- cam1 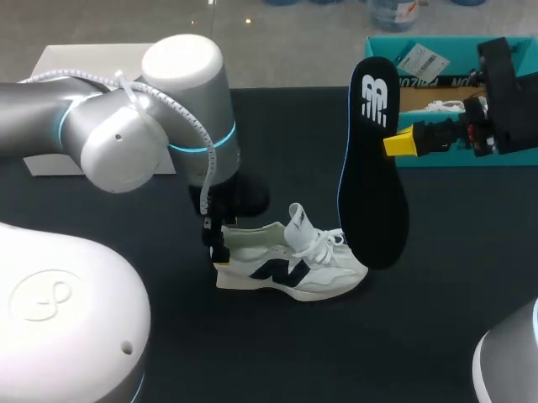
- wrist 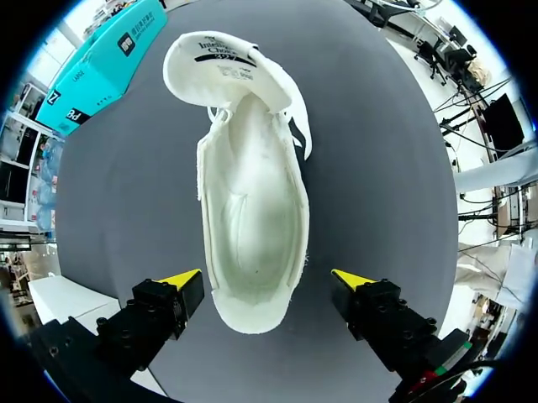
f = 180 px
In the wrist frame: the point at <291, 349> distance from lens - 19.1 cm
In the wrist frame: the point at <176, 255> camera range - 20.1 cm
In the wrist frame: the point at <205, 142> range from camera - 10.7 cm
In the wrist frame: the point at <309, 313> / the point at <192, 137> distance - 28.2 cm
